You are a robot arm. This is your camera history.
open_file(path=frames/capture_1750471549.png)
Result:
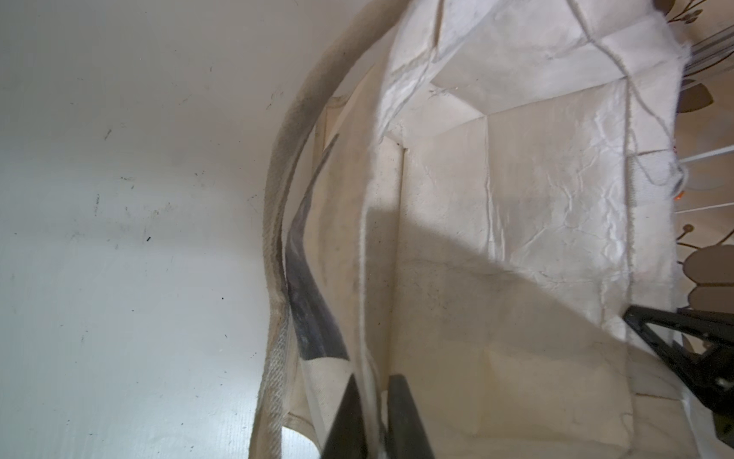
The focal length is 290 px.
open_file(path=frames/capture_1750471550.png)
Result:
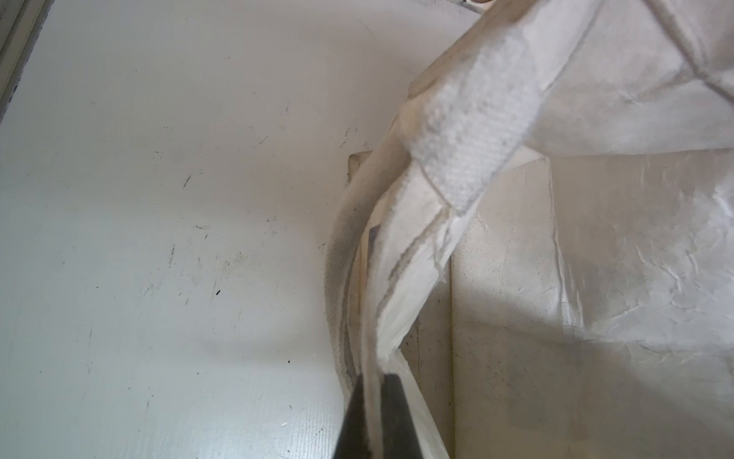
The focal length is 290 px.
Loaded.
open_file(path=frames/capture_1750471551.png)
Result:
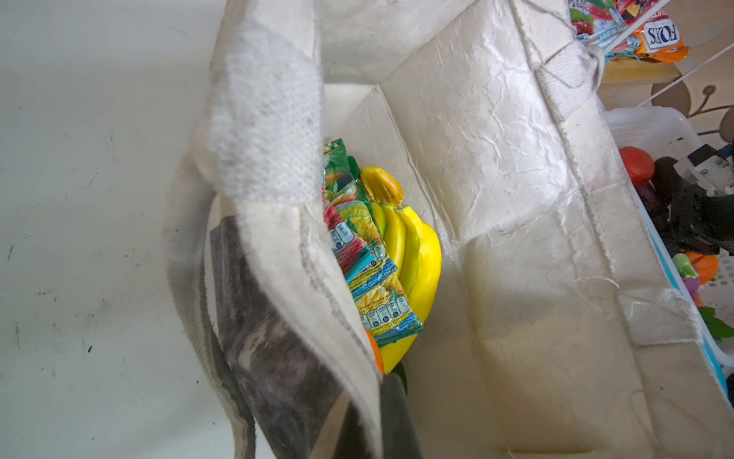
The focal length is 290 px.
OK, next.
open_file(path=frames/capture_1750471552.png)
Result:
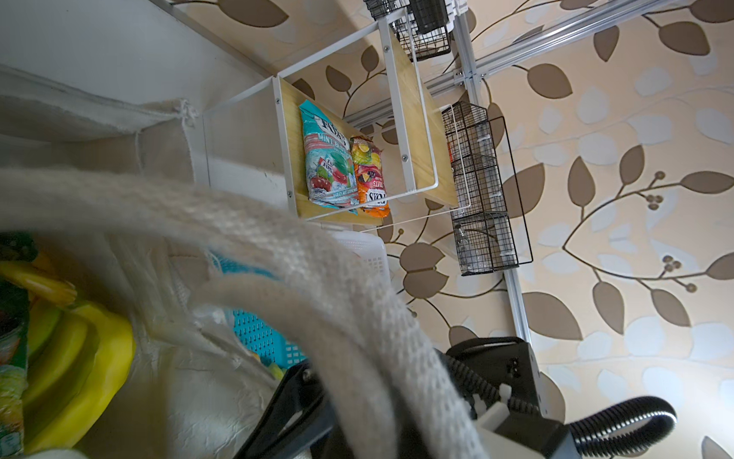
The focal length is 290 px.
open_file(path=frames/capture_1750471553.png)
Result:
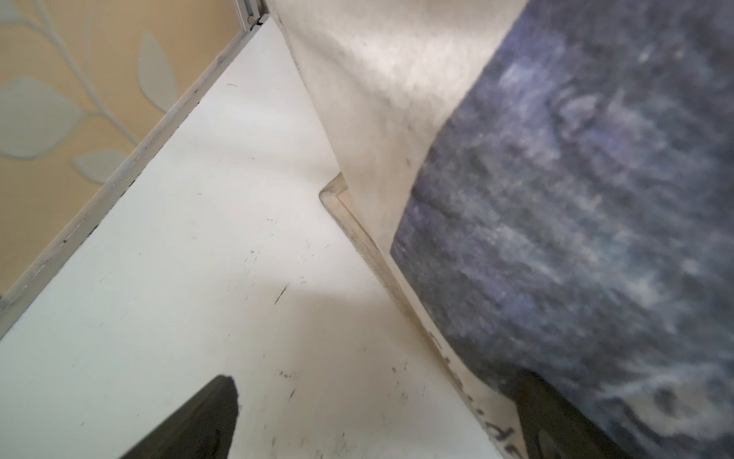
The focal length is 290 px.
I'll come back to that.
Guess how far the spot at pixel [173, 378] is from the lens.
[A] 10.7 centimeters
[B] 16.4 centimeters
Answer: B
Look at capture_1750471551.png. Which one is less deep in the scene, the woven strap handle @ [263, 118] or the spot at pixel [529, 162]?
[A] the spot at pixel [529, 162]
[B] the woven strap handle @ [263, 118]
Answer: B
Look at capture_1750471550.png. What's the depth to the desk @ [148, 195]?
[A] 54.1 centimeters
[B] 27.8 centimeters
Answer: B
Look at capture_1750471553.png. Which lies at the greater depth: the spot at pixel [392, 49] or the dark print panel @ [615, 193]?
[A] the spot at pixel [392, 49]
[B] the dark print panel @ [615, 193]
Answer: A
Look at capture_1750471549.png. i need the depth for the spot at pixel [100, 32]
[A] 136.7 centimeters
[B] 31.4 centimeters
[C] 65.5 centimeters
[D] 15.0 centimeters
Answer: B
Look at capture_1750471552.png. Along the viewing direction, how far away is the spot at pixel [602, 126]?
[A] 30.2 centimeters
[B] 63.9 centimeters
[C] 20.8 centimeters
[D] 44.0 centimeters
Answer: B
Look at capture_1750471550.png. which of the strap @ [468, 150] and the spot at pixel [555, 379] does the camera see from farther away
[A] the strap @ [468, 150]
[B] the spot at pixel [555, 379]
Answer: B
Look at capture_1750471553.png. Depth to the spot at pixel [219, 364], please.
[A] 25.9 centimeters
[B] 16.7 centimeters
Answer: B
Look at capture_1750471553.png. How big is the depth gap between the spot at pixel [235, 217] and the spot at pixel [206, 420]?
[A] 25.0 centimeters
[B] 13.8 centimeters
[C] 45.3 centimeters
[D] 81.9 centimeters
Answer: B
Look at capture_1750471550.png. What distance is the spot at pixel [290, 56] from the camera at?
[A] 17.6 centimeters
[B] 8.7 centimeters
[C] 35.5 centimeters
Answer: C
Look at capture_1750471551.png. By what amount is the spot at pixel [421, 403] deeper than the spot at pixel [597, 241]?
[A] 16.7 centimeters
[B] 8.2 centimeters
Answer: B
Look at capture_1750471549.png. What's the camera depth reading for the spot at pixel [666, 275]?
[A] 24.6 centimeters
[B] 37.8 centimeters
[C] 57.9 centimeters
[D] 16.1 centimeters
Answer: A
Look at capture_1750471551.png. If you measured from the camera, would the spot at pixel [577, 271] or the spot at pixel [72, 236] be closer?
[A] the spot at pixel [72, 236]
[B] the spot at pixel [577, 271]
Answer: B
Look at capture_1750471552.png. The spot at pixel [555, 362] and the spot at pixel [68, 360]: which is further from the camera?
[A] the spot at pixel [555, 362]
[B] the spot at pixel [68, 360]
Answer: A
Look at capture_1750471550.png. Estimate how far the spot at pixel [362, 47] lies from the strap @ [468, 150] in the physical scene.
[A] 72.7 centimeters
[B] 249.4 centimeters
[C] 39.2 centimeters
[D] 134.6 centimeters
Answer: C
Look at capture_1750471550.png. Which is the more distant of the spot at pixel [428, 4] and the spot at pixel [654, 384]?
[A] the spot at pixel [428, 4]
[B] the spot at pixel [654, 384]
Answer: A
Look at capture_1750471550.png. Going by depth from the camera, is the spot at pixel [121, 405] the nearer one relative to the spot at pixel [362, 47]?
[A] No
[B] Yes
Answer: B
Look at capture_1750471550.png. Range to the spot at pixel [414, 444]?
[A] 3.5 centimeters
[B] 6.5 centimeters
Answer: B
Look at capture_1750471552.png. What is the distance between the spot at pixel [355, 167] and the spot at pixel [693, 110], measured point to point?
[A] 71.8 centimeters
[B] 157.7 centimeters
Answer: A
